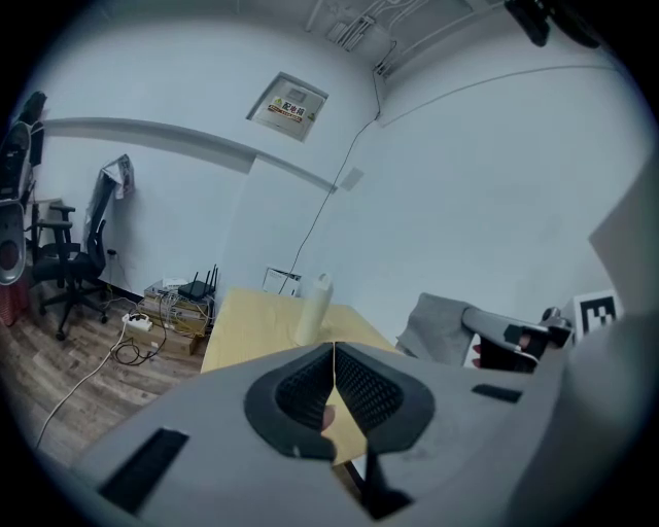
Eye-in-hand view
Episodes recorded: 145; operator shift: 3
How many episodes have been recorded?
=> 145 episodes
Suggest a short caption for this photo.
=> Gripper view of a white-walled room
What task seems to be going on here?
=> Possibly reaching for something on the table
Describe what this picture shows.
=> A fisheye view past a gripper with dark textured fingers shows a light wooden table with a pale bottle-like object on it, in a white-walled room with an office chair, cables and a router on the left.
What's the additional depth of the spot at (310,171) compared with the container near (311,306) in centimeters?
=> Approximately 67.3 centimetres
